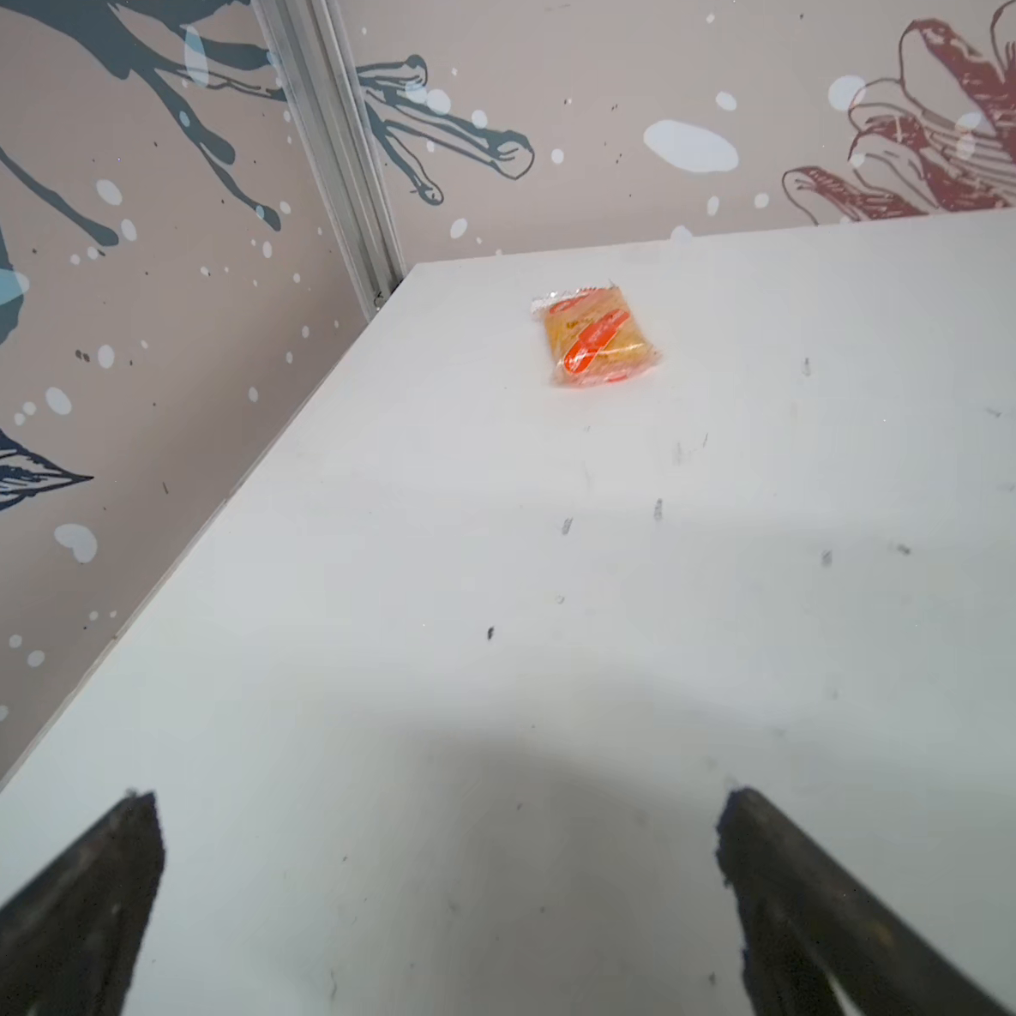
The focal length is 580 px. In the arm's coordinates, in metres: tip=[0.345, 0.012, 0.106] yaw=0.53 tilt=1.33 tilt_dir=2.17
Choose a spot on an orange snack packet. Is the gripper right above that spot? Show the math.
Orange snack packet: pixel (594, 340)
Going straight down, the gripper lands at: (517, 966)
Offset right in the picture: about 0.076 m
Offset up in the picture: about 0.256 m
Picture right, in the arm's axes = (cos(yaw), sin(yaw)) = (cos(0.53), sin(0.53)) = (0.863, 0.506)
Picture up, in the arm's axes = (-sin(yaw), cos(yaw)) = (-0.506, 0.863)
Move = offset right * picture right + offset up * picture up = 0.076 * (0.863, 0.506) + 0.256 * (-0.506, 0.863) = (-0.064, 0.259) m
Target = tip + move = (0.345, 0.012) + (-0.064, 0.259) = (0.281, 0.271) m
Length of the move = sqrt((-0.064)^2 + 0.259^2) = 0.267 m
Lined up (within 0.02 m)? 0.267 >= 0.02, so no
